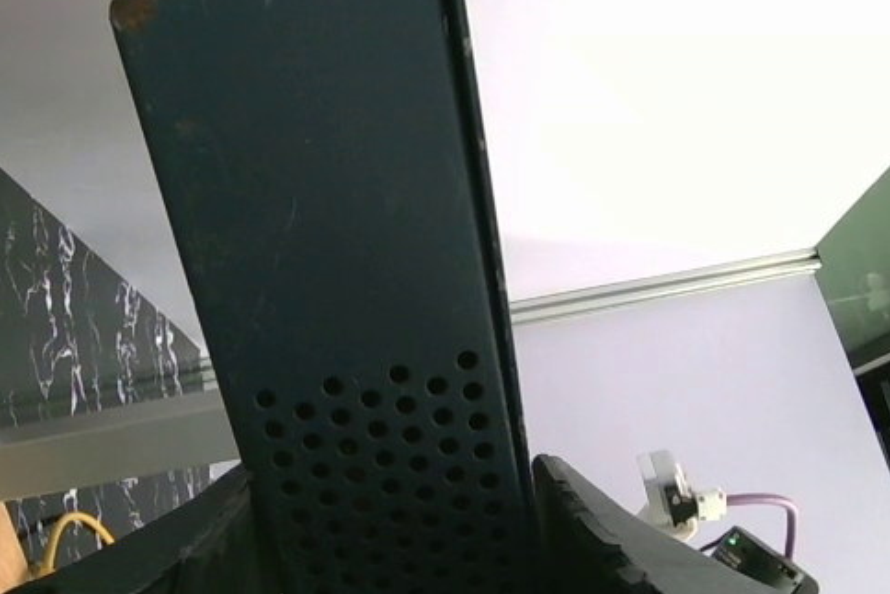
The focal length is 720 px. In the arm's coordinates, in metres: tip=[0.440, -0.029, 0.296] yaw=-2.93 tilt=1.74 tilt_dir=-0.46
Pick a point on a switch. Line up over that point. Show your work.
Switch: pixel (387, 576)
Spot straight below the gripper: left of the image
Gap right in the image ~ 0.012 m
Gap up in the image ~ -0.032 m
Image right, in the arm's axes = (cos(yaw), sin(yaw)) = (cos(-2.93), sin(-2.93)) = (-0.978, -0.210)
Image up, in the arm's axes = (-sin(yaw), cos(yaw)) = (0.210, -0.978)
Move = gap right * image right + gap up * image up = 0.012 * (-0.978, -0.210) + (-0.032) * (0.210, -0.978) = (-0.018, 0.029) m
New position = tip + move = (0.440, -0.029) + (-0.018, 0.029) = (0.422, 0.000) m
Distance to move = sqrt((-0.018)**2 + 0.029**2) = 0.034 m
Lined up already (within 0.02 m)? 0.034 >= 0.02, so no
